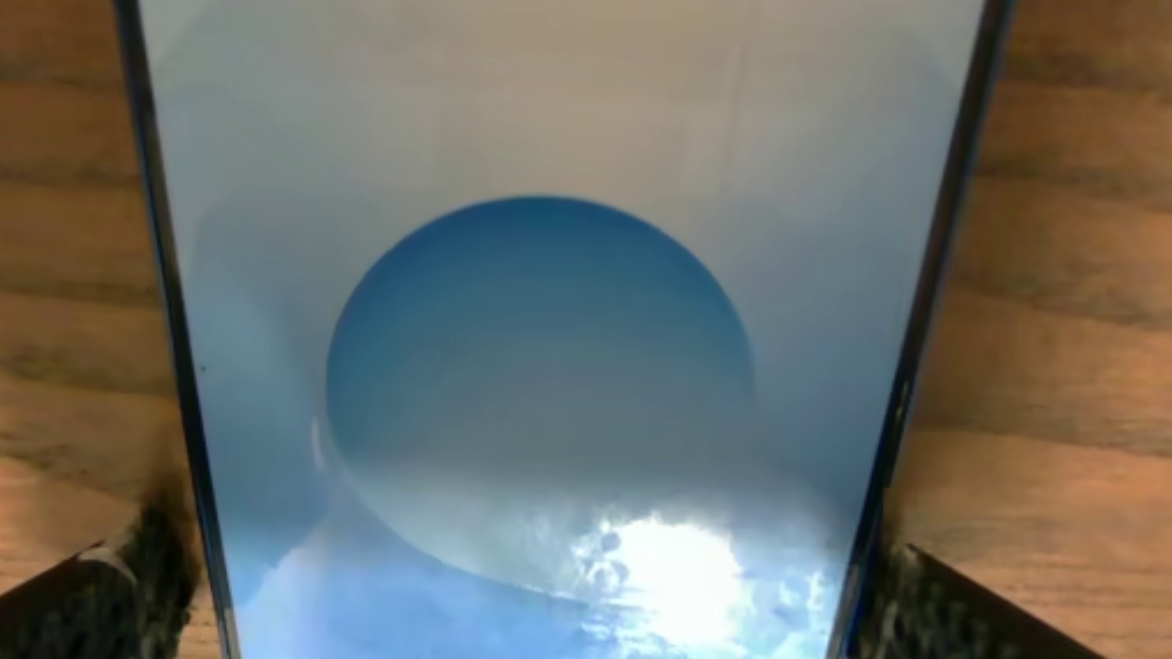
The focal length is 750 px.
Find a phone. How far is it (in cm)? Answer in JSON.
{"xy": [555, 137], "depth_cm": 6.6}
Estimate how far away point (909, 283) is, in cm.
7.1
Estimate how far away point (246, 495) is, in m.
0.080
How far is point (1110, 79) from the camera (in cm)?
7.3
